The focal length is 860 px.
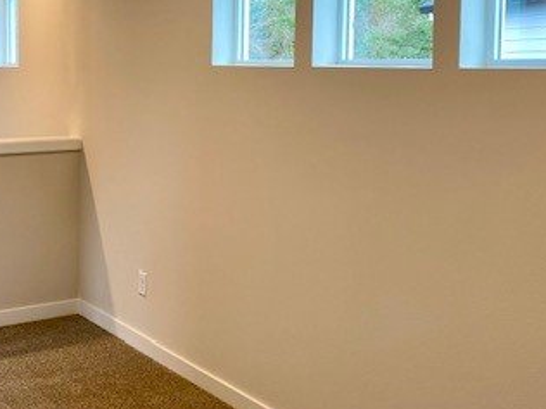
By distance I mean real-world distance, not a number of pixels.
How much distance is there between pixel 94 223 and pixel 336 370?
1.90 m

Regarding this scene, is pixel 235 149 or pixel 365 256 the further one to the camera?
pixel 235 149

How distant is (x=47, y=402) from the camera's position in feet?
11.5

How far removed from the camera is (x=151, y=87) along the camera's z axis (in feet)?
12.9

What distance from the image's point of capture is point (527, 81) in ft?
7.68

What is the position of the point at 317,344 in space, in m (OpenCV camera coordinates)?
(0.15, 0.49, 3.15)

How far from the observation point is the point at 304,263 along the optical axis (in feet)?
10.4

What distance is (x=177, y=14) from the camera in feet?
12.2

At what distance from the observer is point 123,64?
4125 mm

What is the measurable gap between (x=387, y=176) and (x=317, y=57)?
0.53m

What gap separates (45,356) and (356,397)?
169cm

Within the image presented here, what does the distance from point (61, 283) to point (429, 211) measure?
8.47 ft

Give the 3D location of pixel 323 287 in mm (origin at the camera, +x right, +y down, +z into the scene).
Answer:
(173, 287, 3090)

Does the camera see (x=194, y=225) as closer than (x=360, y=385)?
No

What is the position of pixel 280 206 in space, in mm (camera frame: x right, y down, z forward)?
(26, 5, 3231)

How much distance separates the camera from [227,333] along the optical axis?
360cm

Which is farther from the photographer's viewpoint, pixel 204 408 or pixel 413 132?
pixel 204 408

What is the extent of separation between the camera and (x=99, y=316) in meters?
4.52

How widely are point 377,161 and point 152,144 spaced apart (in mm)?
1452

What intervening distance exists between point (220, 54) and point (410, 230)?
124cm

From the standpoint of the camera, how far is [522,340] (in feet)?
8.06
